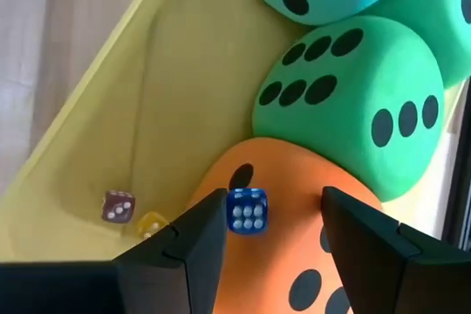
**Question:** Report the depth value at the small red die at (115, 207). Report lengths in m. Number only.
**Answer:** 0.144

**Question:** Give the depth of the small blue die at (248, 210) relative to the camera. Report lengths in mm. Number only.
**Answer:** 101

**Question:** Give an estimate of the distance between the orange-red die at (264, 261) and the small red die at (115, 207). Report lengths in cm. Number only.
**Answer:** 8.4

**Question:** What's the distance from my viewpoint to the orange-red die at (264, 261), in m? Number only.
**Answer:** 0.107

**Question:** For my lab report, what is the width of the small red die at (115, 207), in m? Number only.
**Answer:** 0.014

